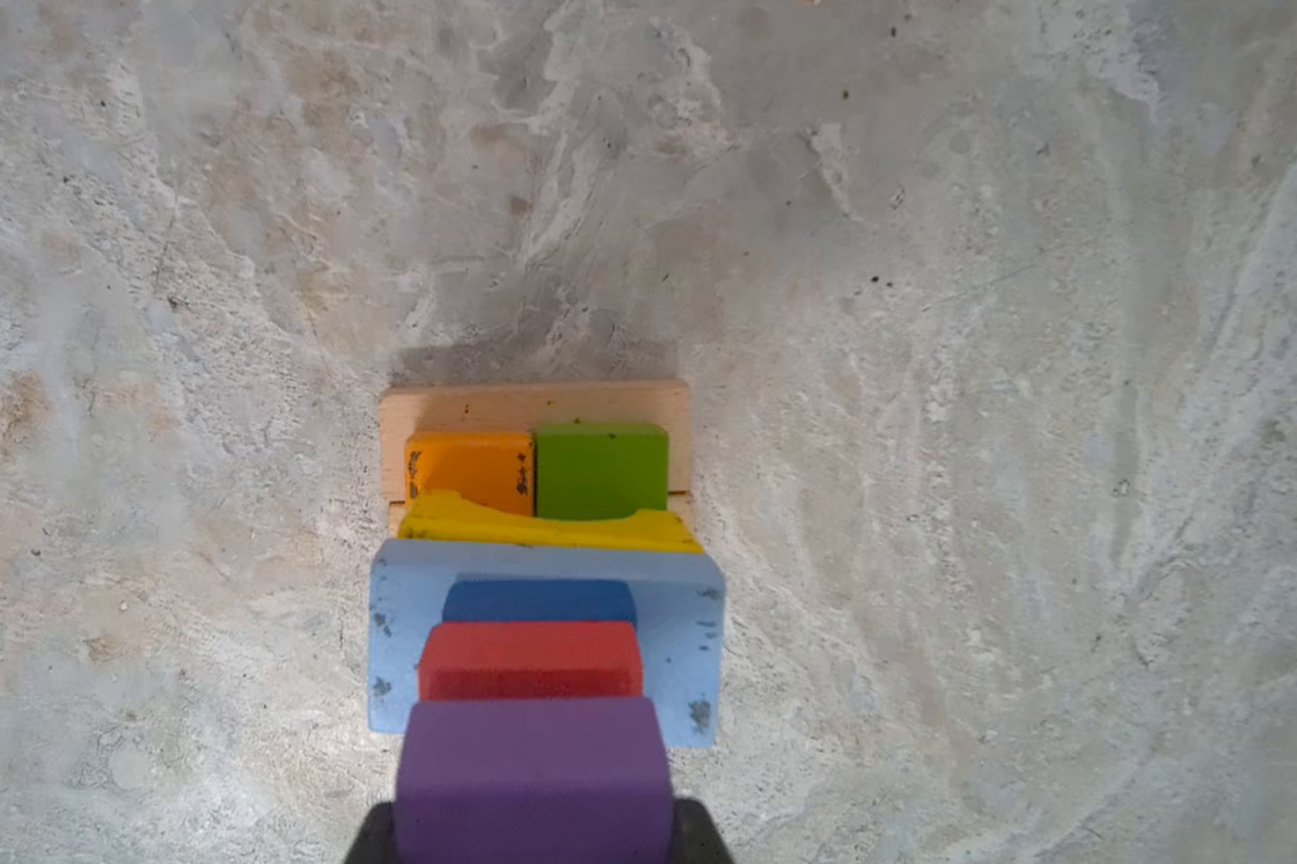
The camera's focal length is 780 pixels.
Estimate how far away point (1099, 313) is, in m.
0.203
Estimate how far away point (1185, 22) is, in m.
0.196
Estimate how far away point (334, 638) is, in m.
0.208
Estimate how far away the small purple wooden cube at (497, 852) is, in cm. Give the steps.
Physical span: about 2.9 cm
Edges: (399, 855), (670, 848)
Span in pixels = sqrt((670 - 399)^2 + (855 - 848)^2) = 271 px
Distance = focal length * physical span / span in pixels = 780 * 2.9 / 271 = 8.3 cm
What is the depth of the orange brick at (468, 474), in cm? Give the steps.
Physical span: about 2.9 cm
Edges: (405, 474), (534, 474)
Span in pixels = 534 - 405 = 129 px
Distance = focal length * physical span / span in pixels = 780 * 2.9 / 129 = 17.5 cm
